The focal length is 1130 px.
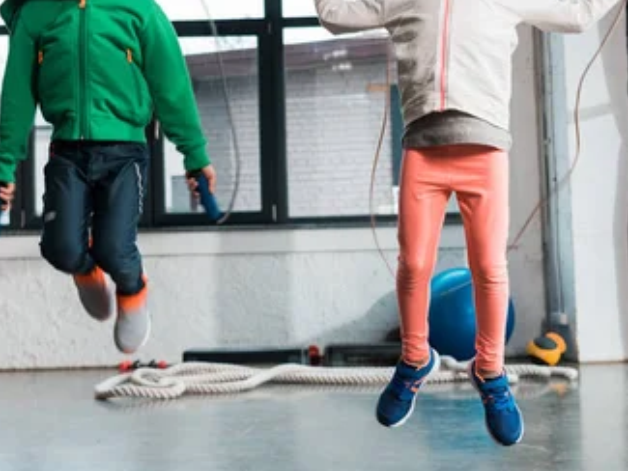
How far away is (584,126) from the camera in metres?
5.81

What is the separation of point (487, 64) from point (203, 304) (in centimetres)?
415

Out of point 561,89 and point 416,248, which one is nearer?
point 416,248

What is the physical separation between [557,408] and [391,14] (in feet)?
6.00

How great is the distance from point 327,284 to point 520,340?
3.71 ft

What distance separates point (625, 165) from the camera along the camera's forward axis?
581cm

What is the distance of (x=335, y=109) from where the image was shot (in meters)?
6.50

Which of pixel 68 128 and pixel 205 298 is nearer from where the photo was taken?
pixel 68 128

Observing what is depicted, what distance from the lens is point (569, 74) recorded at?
228 inches

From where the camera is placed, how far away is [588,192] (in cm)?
580

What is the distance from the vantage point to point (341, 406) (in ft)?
13.6

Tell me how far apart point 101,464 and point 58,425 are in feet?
2.94

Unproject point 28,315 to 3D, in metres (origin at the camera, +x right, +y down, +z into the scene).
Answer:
(-1.62, 0.45, 6.47)

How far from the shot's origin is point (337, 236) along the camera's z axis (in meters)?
6.40

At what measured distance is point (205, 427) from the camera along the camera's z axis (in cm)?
365

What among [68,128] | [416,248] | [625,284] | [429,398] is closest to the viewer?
[416,248]

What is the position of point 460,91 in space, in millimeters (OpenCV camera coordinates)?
(321, -315, 2457)

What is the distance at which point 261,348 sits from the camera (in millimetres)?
6081

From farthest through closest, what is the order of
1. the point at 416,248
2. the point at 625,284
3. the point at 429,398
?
the point at 625,284 > the point at 429,398 > the point at 416,248

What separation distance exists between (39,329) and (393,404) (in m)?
4.28

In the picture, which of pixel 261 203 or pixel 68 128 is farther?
pixel 261 203

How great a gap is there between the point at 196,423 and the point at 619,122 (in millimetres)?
3106

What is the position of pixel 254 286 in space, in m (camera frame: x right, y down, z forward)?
(-0.34, 0.29, 6.44)
